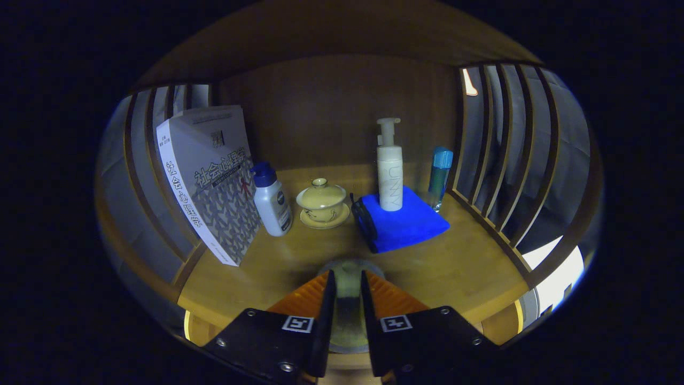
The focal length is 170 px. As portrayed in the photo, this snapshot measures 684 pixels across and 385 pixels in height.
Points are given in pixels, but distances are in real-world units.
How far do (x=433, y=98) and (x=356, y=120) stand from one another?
0.568ft

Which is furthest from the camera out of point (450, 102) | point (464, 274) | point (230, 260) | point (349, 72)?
point (450, 102)

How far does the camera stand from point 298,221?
31.5 centimetres

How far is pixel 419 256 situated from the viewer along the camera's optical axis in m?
0.222

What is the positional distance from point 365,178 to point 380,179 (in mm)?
83

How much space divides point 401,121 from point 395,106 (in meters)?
0.036

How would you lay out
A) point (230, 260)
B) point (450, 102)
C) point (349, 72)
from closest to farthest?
1. point (230, 260)
2. point (349, 72)
3. point (450, 102)

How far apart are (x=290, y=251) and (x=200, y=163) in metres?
0.192

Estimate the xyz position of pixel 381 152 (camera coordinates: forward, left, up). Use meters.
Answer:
(0.262, -0.054, 0.085)

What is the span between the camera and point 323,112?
0.286 meters

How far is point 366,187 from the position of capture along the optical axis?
380mm

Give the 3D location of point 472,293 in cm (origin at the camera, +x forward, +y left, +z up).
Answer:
(14.6, -15.9, -13.7)

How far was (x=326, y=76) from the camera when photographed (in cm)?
24.4

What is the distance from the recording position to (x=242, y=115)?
23.0 cm

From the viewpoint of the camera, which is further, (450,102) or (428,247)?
(450,102)

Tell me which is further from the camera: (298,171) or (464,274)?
(298,171)

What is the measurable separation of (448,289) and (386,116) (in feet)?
1.123

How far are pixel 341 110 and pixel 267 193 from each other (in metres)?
0.213

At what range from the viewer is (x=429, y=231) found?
0.246m

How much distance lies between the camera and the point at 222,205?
19.4 cm

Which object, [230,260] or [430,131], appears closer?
[230,260]

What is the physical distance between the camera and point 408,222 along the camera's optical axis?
26.3 cm

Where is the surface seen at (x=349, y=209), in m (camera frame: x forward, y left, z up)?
(0.340, -0.004, -0.021)
